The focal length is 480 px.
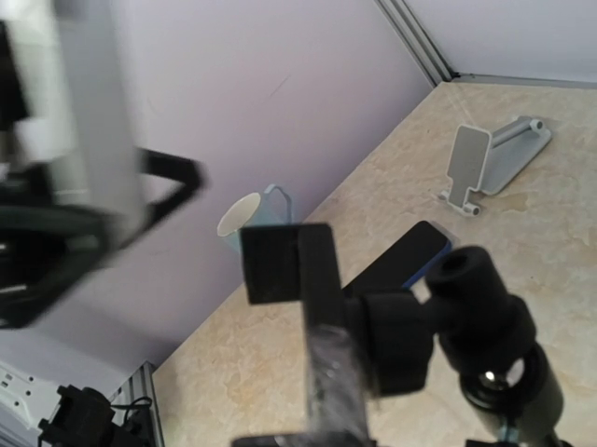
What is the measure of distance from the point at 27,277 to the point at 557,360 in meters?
0.36

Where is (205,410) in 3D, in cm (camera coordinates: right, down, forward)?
(-11.4, 24.1, 58.6)

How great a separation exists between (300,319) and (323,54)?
1.422ft

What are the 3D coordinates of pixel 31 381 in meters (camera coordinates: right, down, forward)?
(-0.308, 0.185, 0.500)

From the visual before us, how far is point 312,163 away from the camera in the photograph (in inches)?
31.64

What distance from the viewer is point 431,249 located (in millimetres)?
510

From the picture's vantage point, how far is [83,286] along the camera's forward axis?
721 millimetres

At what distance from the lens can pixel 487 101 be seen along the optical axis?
0.66m

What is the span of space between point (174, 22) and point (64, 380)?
0.61m

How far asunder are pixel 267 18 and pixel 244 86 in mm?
113

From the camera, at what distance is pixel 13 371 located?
0.49 m

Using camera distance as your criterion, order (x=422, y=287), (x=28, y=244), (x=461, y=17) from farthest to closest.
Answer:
(x=461, y=17)
(x=422, y=287)
(x=28, y=244)

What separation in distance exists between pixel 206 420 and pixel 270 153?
422mm

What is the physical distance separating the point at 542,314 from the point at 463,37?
50.8cm

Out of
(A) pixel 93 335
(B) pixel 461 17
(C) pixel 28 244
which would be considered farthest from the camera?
(A) pixel 93 335

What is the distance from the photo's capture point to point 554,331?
1.163 feet

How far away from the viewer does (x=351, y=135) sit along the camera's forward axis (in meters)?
0.82

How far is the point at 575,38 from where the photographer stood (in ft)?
1.70

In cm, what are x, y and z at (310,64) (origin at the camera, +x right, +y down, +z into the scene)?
(2.6, -25.9, 75.2)

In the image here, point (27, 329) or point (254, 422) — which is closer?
point (254, 422)

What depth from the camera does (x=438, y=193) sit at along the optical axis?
0.59 meters

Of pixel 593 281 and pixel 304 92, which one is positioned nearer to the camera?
pixel 593 281

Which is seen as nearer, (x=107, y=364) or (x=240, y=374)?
(x=240, y=374)
